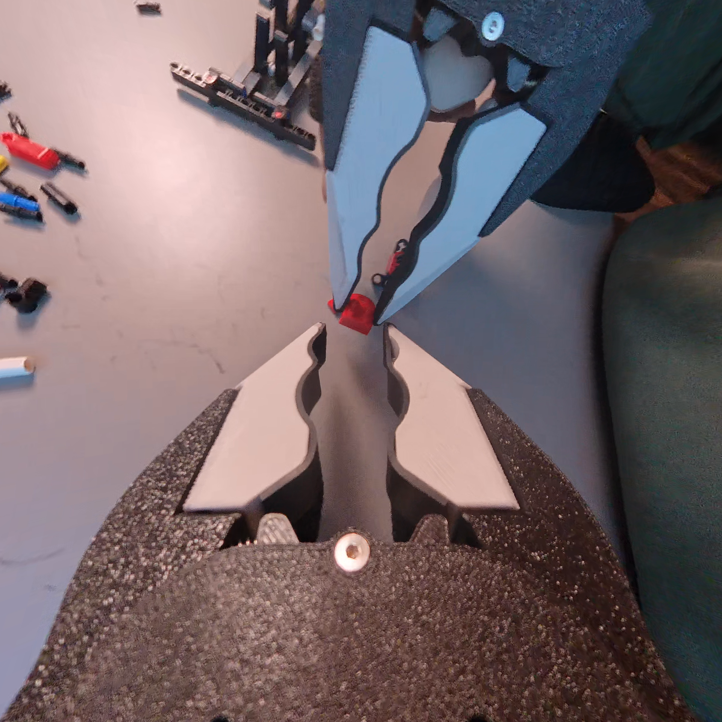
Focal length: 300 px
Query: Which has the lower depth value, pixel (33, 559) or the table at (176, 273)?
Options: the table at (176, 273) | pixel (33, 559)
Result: pixel (33, 559)
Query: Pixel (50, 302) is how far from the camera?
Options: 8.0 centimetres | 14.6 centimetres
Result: 14.6 centimetres
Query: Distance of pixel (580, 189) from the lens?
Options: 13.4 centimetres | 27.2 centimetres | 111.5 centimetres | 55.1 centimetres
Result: 27.2 centimetres
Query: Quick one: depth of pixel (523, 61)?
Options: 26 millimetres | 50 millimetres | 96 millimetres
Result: 96 millimetres
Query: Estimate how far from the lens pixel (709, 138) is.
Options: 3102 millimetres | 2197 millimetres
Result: 2197 millimetres
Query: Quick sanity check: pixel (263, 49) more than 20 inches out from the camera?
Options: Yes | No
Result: No
